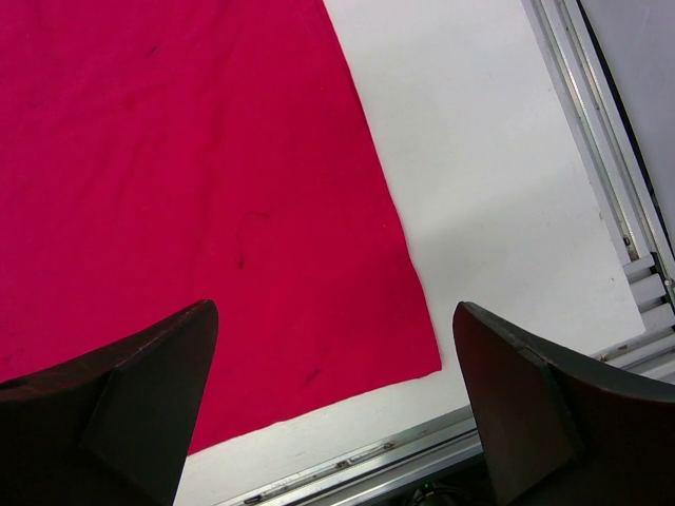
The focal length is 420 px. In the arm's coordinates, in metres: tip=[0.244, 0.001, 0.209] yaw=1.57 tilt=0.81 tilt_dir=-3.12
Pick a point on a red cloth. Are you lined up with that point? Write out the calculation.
Red cloth: at (188, 158)
Going straight down, the gripper lands at: (336, 258)
Gap right in the picture: about -0.127 m
Gap up in the picture: about 0.084 m
Picture right, in the arm's axes = (cos(yaw), sin(yaw)) = (cos(1.57), sin(1.57)) = (0.001, 1.000)
Picture up, in the arm's axes = (-sin(yaw), cos(yaw)) = (-1.000, 0.001)
Move = gap right * picture right + gap up * picture up = -0.127 * (0.001, 1.000) + 0.084 * (-1.000, 0.001) = (-0.084, -0.127) m
Target = tip + move = (0.244, 0.001) + (-0.084, -0.127) = (0.160, -0.126) m
Distance to move = sqrt((-0.084)^2 + (-0.127)^2) = 0.152 m
Lined up (within 0.02 m)? 0.152 >= 0.02, so no
